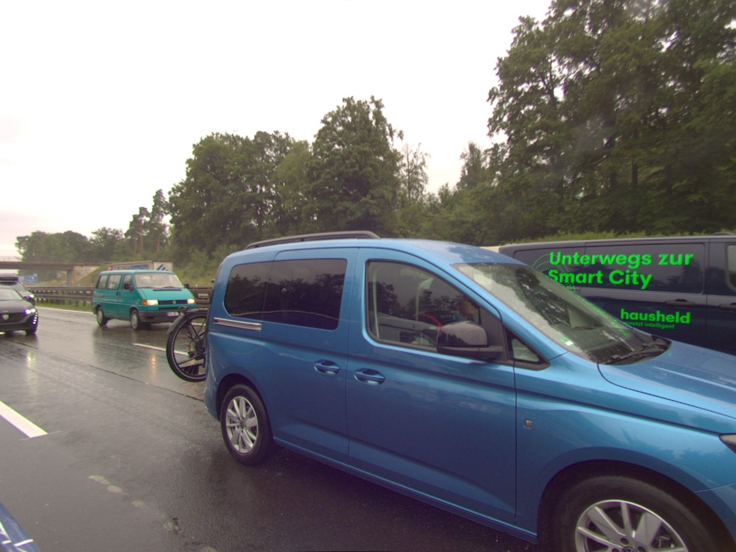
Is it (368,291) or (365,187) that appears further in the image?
(365,187)

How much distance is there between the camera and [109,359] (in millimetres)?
14926

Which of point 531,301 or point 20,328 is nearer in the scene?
point 531,301

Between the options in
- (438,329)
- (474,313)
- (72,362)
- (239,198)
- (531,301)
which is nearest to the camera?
(474,313)

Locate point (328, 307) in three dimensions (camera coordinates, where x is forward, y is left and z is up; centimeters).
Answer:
(315, 27, -21)

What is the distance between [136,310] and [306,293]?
12.5m

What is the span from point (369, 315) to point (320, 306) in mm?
450

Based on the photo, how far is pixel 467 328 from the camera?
3.57m

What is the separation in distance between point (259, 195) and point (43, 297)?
4704 centimetres

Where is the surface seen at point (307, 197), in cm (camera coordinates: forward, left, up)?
(6194, 826, 1032)

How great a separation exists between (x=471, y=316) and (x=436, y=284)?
0.27 metres

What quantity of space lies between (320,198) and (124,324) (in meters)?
49.3

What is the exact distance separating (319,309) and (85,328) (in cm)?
1552

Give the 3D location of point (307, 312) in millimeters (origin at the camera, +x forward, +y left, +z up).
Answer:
(3178, 424, -245)

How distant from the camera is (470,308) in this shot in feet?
8.37

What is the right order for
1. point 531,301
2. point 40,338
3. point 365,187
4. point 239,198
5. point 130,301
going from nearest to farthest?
1. point 531,301
2. point 40,338
3. point 130,301
4. point 365,187
5. point 239,198

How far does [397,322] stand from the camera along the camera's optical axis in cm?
351

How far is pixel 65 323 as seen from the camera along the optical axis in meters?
17.0

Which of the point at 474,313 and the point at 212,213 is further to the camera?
the point at 212,213

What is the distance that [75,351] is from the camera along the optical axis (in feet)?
32.3

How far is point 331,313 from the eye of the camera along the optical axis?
3215 millimetres

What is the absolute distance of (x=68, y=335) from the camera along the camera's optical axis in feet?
43.5

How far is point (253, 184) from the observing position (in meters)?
75.8
